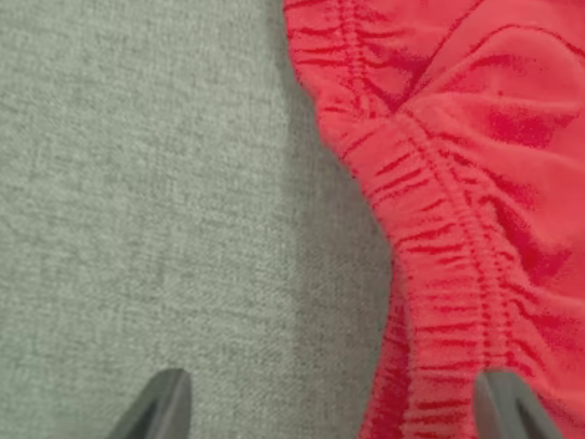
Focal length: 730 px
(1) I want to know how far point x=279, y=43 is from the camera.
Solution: Its depth is about 177 millimetres.
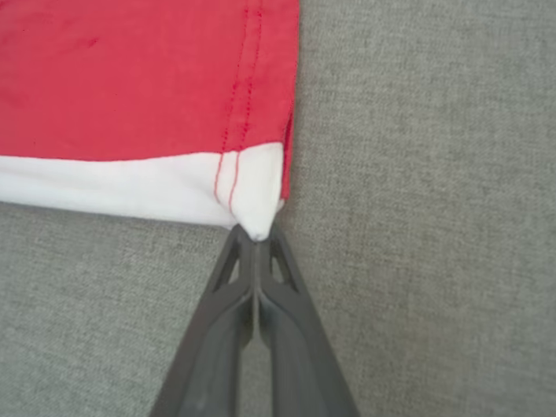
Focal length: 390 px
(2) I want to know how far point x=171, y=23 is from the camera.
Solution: Its depth is about 138 millimetres.
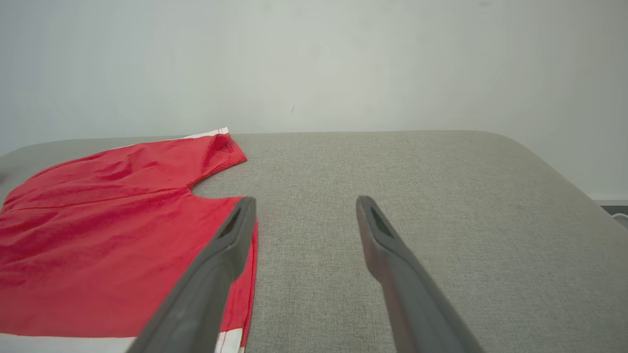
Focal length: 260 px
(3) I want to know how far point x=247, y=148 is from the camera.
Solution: Its depth is about 402 millimetres.
